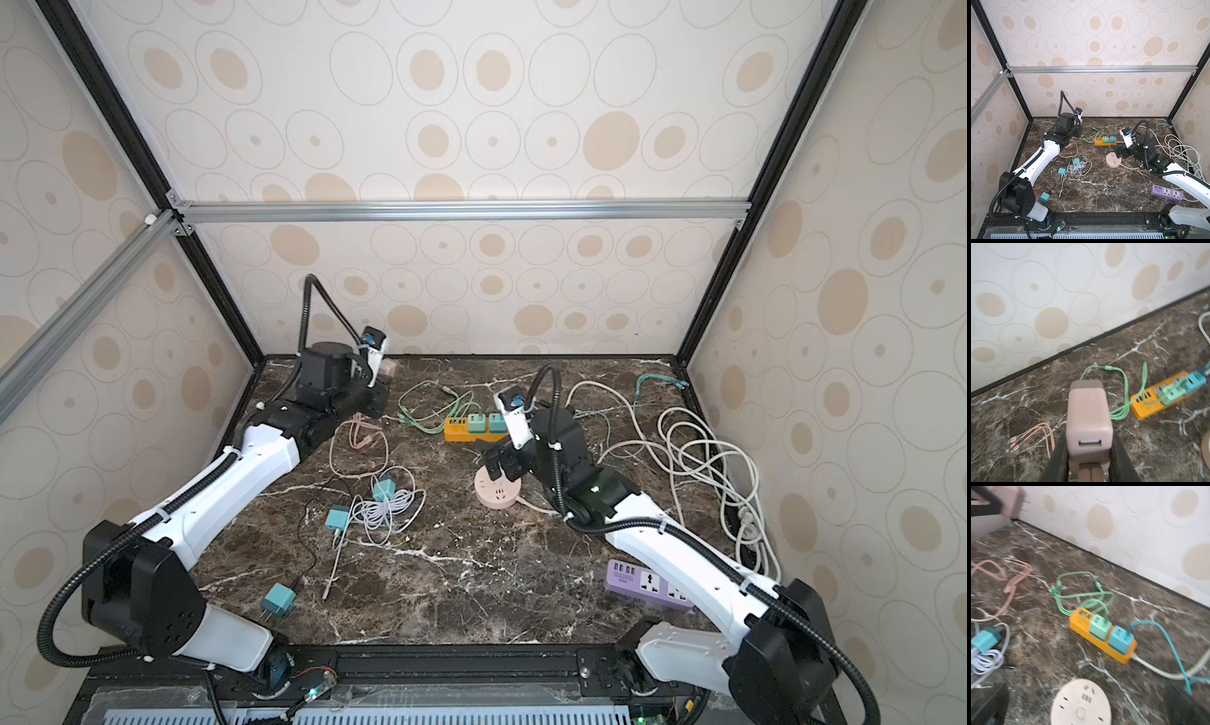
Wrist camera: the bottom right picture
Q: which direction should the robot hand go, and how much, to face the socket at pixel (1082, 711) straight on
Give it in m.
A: 0.005 m left / 0.189 m down.
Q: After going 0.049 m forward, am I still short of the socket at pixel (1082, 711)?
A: Yes.
